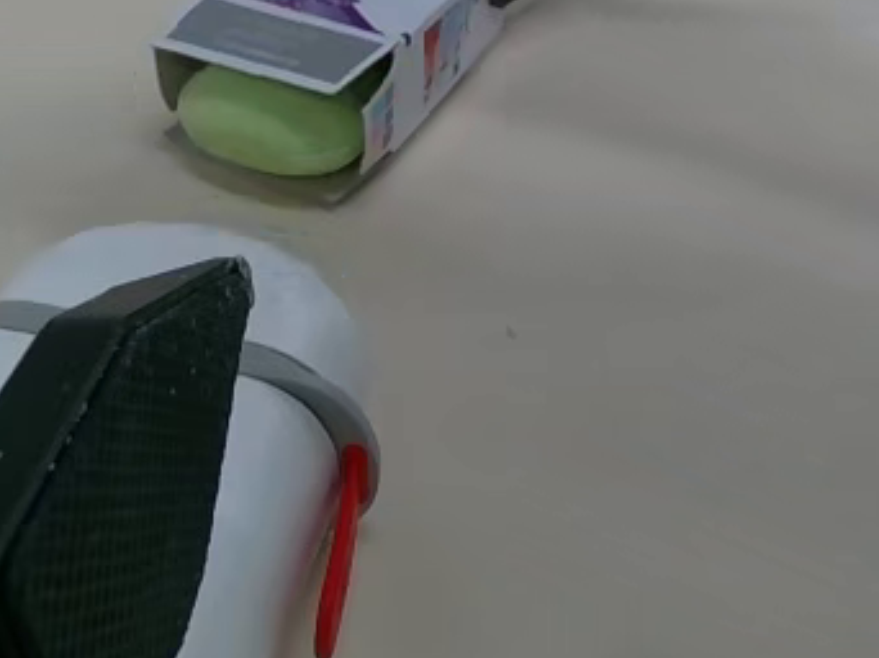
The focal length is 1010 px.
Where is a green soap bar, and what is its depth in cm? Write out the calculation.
Position in the image: (240, 119)
Edge pixels: (177, 106), (363, 146)
Size in pixels = sqrt((363 - 177)**2 + (146 - 106)**2) = 190 px
Physical size ~ 4.6 cm
Depth = focal length * physical size / size in pixels = 1010 * 4.6 / 190 = 24.5 cm
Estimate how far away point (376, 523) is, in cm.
17.7
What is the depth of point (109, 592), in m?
0.07
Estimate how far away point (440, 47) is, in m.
0.27
